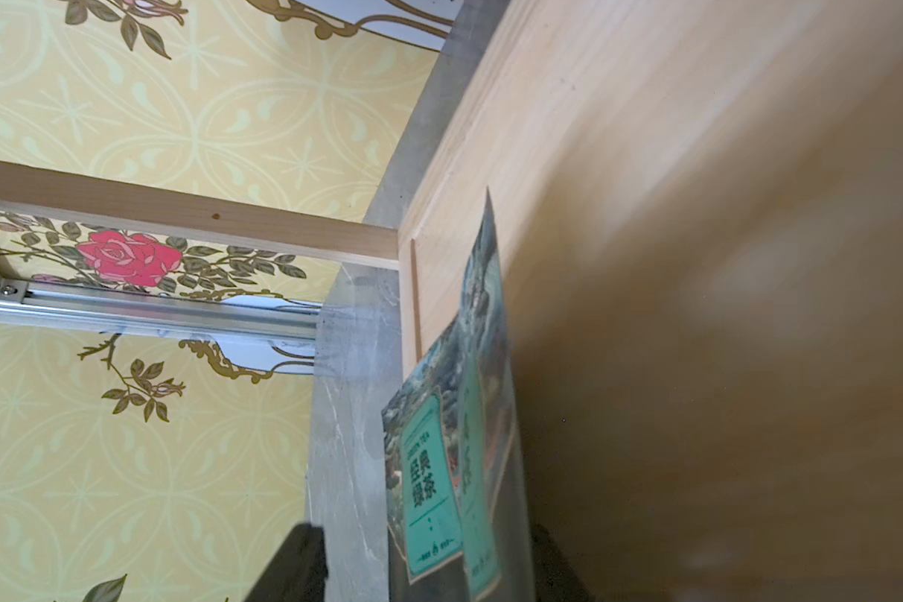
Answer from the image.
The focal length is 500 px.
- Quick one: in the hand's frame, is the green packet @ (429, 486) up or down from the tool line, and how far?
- Down: 2.0 inches.
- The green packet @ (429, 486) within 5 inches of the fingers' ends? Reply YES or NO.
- YES.
